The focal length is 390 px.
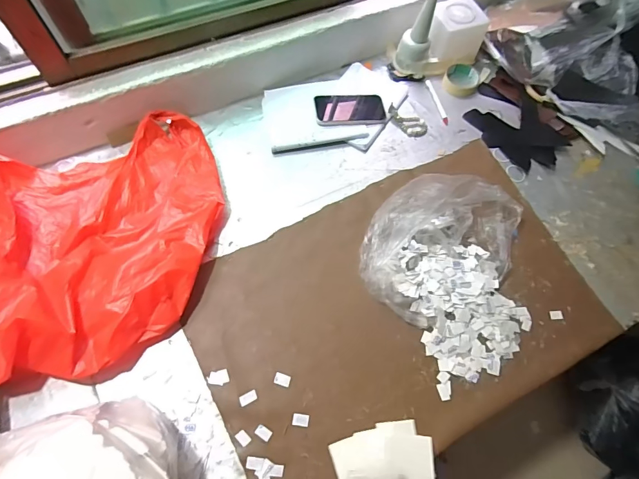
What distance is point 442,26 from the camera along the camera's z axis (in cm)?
87.6

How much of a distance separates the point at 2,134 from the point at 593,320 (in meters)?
1.09

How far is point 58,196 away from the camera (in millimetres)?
733

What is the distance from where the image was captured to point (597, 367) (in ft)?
3.83

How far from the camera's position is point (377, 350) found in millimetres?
674

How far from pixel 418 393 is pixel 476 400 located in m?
0.10

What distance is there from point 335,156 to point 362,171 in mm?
65

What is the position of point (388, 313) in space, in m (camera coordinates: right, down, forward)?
(0.123, 0.130, 0.687)

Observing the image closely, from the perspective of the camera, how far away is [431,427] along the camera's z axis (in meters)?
0.63

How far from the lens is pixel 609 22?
0.86 m

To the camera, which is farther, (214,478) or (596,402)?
(596,402)

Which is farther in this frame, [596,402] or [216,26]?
[596,402]

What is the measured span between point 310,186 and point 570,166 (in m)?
0.58

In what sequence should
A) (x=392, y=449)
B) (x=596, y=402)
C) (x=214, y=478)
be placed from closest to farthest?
(x=392, y=449) → (x=214, y=478) → (x=596, y=402)

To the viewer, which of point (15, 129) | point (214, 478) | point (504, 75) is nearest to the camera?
point (214, 478)

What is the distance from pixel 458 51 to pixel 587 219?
0.48m

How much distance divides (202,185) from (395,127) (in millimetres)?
432

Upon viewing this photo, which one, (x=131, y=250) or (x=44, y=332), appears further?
(x=131, y=250)

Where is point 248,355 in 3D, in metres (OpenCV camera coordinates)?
(-0.116, 0.192, 0.660)

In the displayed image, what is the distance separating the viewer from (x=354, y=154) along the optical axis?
2.761 feet

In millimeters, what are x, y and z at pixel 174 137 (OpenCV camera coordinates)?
(-296, -209, 820)

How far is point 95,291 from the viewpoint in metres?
0.65

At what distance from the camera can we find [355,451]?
0.23 meters
